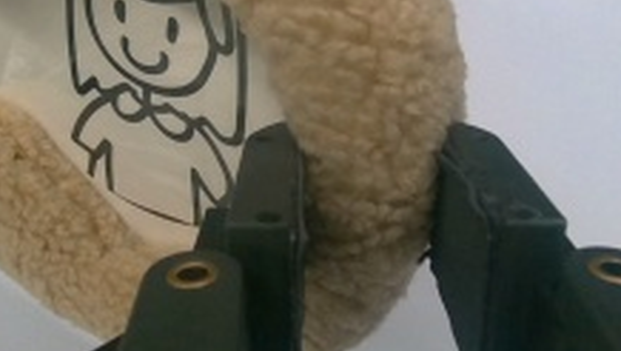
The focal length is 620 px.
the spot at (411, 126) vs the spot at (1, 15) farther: the spot at (1, 15)
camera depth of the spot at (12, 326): 200 mm
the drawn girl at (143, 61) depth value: 113 mm
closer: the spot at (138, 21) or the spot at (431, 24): the spot at (431, 24)
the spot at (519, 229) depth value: 73 mm
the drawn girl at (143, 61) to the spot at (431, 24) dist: 55 mm
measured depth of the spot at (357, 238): 95 mm
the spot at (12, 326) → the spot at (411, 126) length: 164 mm
